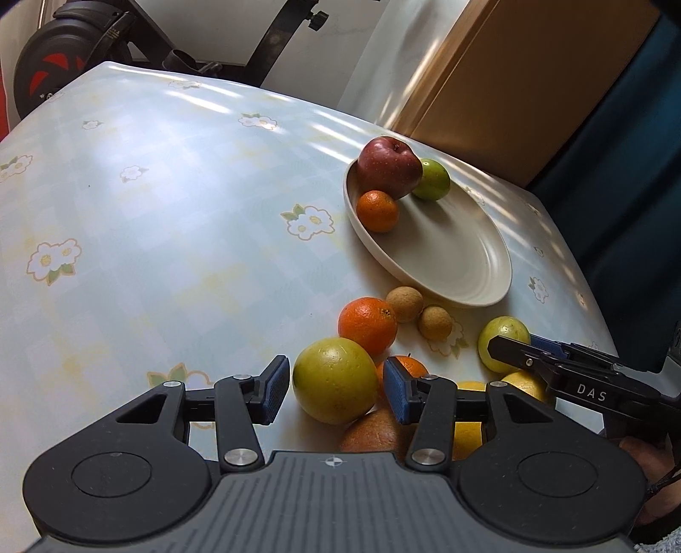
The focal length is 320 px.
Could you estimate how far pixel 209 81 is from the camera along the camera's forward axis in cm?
35.2

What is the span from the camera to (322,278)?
0.234 m

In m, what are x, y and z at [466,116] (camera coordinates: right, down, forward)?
(0.225, -0.292, 0.457)

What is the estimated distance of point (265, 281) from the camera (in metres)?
0.214

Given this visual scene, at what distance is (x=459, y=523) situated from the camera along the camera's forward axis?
0.133 ft

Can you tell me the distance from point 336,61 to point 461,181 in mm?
746

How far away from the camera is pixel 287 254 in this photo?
9.22 inches

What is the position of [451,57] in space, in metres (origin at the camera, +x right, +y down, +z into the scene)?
(0.179, -0.353, 0.373)

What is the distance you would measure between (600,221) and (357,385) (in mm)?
664

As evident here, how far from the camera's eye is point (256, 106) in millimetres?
345

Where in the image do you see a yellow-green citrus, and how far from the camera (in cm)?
(335,381), 13.2 cm

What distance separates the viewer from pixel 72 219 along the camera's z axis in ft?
0.572

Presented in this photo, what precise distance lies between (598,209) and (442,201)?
17.38 inches

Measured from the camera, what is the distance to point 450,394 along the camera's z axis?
9.1cm

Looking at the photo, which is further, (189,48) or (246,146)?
(189,48)

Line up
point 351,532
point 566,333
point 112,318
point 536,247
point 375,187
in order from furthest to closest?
1. point 536,247
2. point 566,333
3. point 375,187
4. point 112,318
5. point 351,532

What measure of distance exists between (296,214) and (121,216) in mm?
143

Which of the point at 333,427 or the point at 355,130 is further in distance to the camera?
the point at 355,130
